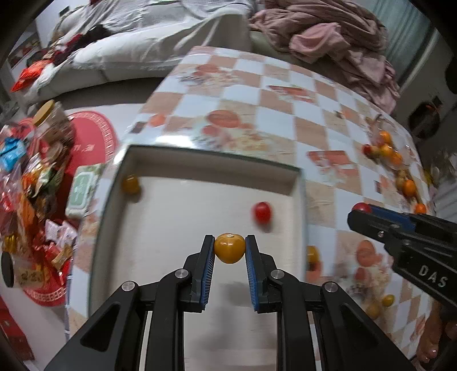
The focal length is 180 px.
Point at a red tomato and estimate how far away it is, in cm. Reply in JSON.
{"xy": [262, 209], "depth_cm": 18.2}
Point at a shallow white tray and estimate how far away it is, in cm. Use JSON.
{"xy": [194, 195], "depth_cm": 19.9}
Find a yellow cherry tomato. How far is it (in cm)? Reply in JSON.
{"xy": [229, 245], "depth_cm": 11.1}
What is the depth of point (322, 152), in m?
0.251
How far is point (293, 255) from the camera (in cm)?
17.7
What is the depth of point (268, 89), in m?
0.301
